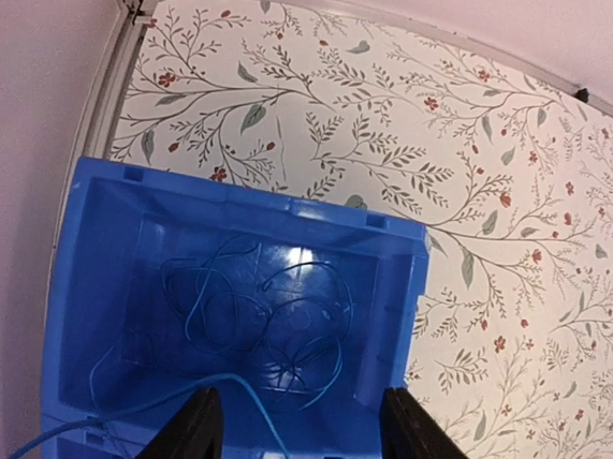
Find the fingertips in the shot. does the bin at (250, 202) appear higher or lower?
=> The bin at (250, 202) is higher in the shot.
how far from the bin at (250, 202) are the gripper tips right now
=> Around 4.7 inches, I'd say.
